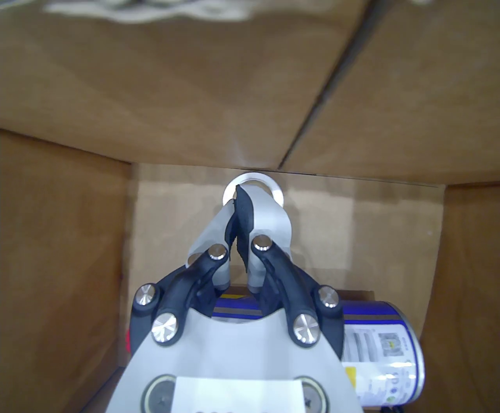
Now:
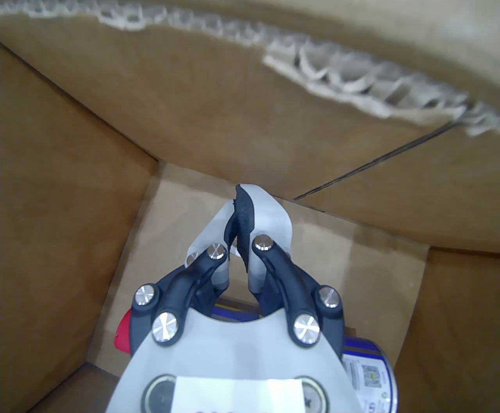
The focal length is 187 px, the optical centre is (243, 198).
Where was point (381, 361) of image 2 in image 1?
[401, 326]
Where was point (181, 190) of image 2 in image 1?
[161, 186]
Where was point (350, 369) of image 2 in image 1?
[364, 340]
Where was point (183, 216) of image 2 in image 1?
[169, 212]
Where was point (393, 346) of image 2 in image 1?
[418, 301]
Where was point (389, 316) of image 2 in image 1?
[409, 271]
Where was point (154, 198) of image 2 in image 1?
[137, 201]
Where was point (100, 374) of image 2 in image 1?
hidden
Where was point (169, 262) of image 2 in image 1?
[168, 260]
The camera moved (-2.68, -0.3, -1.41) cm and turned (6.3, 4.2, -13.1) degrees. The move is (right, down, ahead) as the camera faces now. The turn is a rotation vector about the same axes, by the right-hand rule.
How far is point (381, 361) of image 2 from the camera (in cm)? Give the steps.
Same point in image 1: (401, 326)
Lens distortion: too large to triangulate
Estimated depth: about 11.4 cm
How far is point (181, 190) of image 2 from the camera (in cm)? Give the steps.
Same point in image 1: (161, 186)
Lens distortion: small
Corrected for the turn = (161, 186) rotated by (-6.3, -4.2, 13.1) degrees = (148, 186)
Parallax in x = 148 - 181 = -33 px
Pixels from centre = 148 - 243 = -95 px
Depth = (focal length * move right - pixels from centre * move ahead) / parallax = (187 * (-2.68) - (-95) * (-1.41)) / (-33) = (-501.16 - 133.95) / (-33) = -635.11 / (-33) = 19.2 cm
